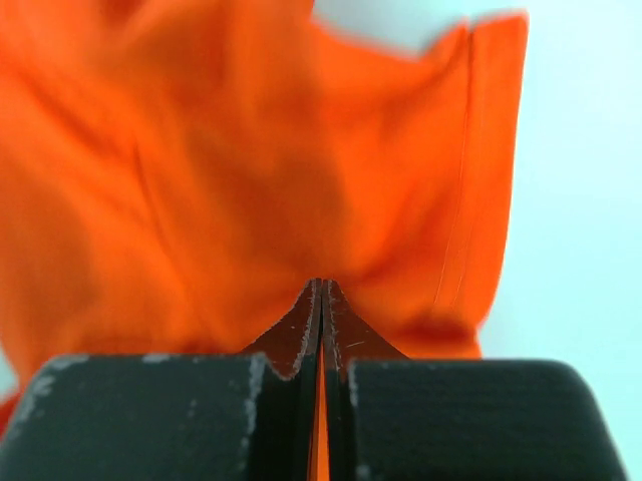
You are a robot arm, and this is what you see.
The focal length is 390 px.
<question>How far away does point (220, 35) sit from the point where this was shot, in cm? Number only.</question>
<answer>14.7</answer>
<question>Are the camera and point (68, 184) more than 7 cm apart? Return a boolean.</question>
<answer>True</answer>
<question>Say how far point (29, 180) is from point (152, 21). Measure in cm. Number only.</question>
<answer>8.4</answer>
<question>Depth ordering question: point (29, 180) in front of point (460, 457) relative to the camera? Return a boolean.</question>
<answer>False</answer>
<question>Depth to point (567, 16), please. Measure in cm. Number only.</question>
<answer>14.3</answer>
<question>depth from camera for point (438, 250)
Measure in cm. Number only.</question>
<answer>15.4</answer>
